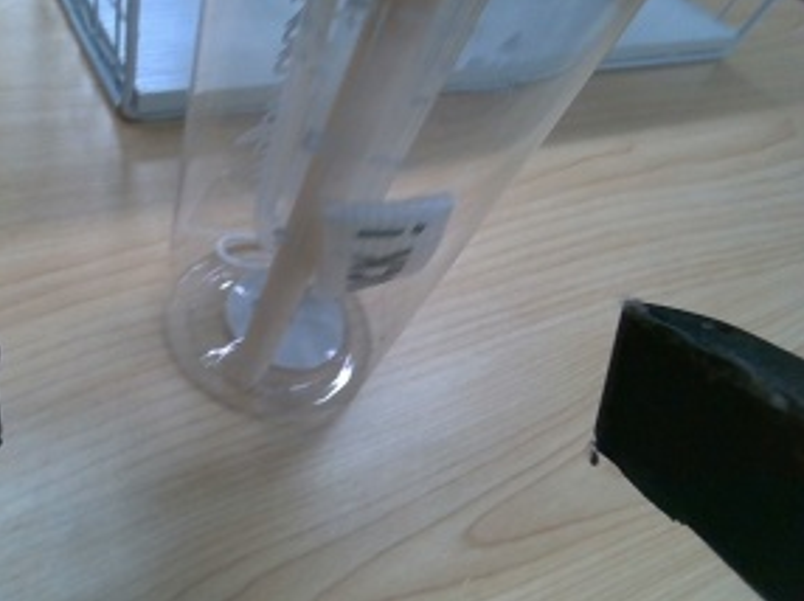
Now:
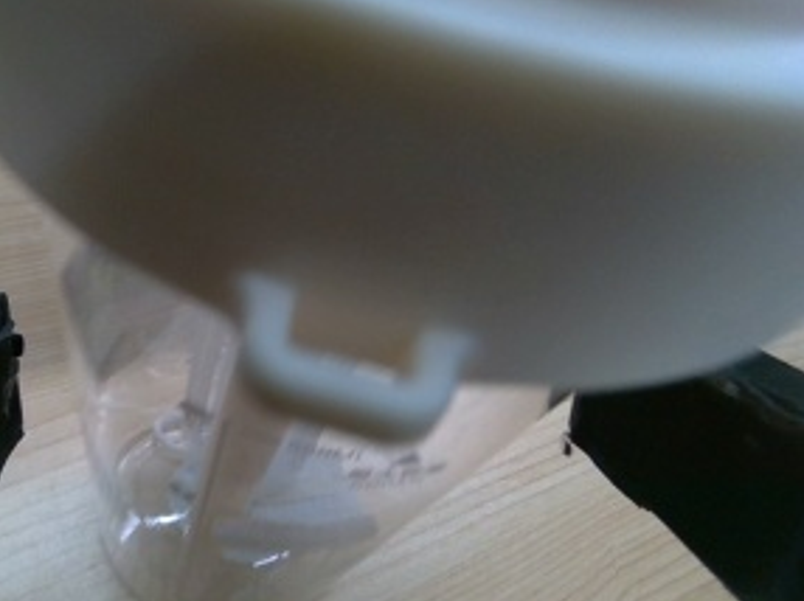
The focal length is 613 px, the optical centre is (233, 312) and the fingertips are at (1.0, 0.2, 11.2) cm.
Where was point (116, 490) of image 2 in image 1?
[176, 316]
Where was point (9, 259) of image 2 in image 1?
[62, 130]
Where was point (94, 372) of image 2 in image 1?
[171, 208]
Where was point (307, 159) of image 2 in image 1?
out of view
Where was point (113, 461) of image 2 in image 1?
[175, 281]
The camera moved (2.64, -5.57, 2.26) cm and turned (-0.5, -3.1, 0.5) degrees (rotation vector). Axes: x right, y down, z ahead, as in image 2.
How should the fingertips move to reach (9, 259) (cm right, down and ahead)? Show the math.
Match in image 1: (62, 130)
Lens distortion: small
Corrected for the turn = (62, 130) rotated by (0.5, 3.1, -0.5) degrees = (95, 128)
Shift in y = 128 − 259 = -131 px
Pixels from centre = 128 − 312 = -184 px
Depth = (focal length × move down − pixels from centre × move ahead) / shift = (613 × (-5.57) − (-184) × 2.26) / (-131) = (-3414.41 − (-415.84)) / (-131) = -2998.57 / (-131) = 22.9 cm
Right of the camera = (x − centre x) × depth / focal length = (9 − 233) × 22.9 / 613 = -8.4 cm
Down from the camera = (y − centre y) × depth / focal length = (259 − 312) × 22.9 / 613 = -2.0 cm
From the fingertips = (right, down, depth) − fingertips = (-8.4, -2.0, 22.9) − (1.0, 0.2, 11.2) = (-9.4, -2.2, 11.7) cm
Between the fingers? no
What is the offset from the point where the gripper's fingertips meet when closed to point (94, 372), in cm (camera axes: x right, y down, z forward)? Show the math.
Match in image 1: (171, 208)
Lens distortion: small
Corrected for the turn = (171, 208) rotated by (0.5, 3.1, -0.5) degrees = (203, 203)
Shift in y = 203 − 372 = -169 px
Pixels from centre = 203 − 312 = -109 px
Depth = (focal length × move down − pixels from centre × move ahead) / shift = (613 × (-5.57) − (-109) × 2.26) / (-169) = (-3414.41 − (-246.34)) / (-169) = -3168.07 / (-169) = 18.7 cm
Right of the camera = (x − centre x) × depth / focal length = (94 − 233) × 18.7 / 613 = -4.2 cm
Down from the camera = (y − centre y) × depth / focal length = (372 − 312) × 18.7 / 613 = 1.8 cm
From the fingertips = (right, down, depth) − fingertips = (-4.2, 1.8, 18.7) − (1.0, 0.2, 11.2) = (-5.2, 1.6, 7.5) cm
Between the fingers? no
